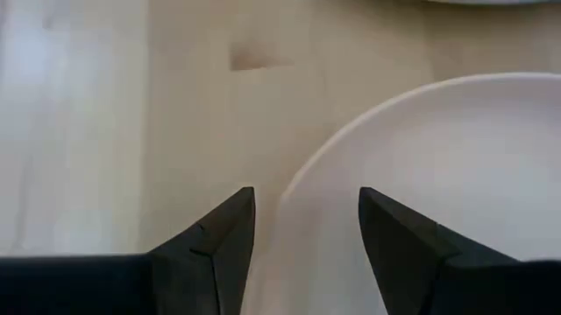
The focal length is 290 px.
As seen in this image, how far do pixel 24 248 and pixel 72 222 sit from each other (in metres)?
0.030

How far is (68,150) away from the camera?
6.02 inches

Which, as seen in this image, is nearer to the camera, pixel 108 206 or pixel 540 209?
pixel 540 209

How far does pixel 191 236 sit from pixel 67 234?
0.118m

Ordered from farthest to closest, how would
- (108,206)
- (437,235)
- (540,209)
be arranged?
1. (108,206)
2. (540,209)
3. (437,235)

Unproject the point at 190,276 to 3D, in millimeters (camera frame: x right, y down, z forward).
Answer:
(-15, 21, 48)

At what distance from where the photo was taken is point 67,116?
0.157 metres

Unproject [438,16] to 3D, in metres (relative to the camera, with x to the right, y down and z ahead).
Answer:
(0.075, -0.065, 0.131)

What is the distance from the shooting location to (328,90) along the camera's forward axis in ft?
0.438

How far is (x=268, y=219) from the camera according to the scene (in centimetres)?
12.7

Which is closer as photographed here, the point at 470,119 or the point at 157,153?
the point at 470,119

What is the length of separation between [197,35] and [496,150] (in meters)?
0.152

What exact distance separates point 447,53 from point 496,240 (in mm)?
82

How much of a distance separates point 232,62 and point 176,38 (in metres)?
0.037

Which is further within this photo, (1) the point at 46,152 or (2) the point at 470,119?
(1) the point at 46,152

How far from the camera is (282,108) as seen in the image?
136mm

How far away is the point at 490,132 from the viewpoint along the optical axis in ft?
0.385

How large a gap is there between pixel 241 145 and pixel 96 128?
83 millimetres

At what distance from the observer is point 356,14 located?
5.43 inches

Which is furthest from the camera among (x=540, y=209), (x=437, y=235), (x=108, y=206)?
(x=108, y=206)

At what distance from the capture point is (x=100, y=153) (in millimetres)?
149

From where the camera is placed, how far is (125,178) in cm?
14.4

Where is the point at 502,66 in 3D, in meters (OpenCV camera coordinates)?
(0.097, -0.039, 0.122)
